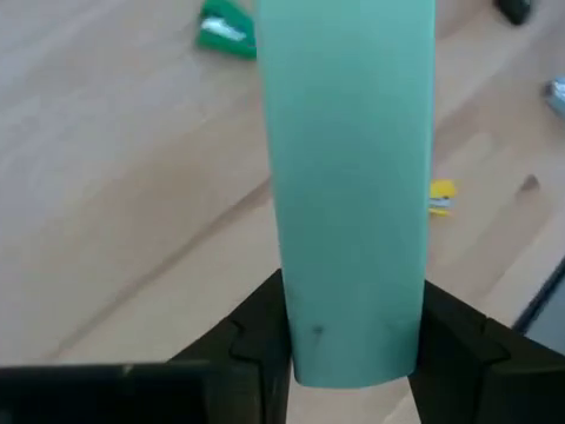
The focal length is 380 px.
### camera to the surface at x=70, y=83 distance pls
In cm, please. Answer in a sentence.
The surface at x=70, y=83 appears at a camera distance of 19.3 centimetres.

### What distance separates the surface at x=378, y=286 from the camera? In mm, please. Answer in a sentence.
The camera sees the surface at x=378, y=286 at a depth of 71 millimetres.

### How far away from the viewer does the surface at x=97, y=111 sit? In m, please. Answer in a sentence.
Looking through the camera, the surface at x=97, y=111 is about 0.197 metres away.

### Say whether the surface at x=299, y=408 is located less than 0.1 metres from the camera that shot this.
No

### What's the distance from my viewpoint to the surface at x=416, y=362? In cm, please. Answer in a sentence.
Seen from the camera, the surface at x=416, y=362 lies at a depth of 8.3 centimetres.

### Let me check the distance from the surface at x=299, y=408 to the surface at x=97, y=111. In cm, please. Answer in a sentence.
The surface at x=299, y=408 and the surface at x=97, y=111 sit about 21.0 centimetres from each other.

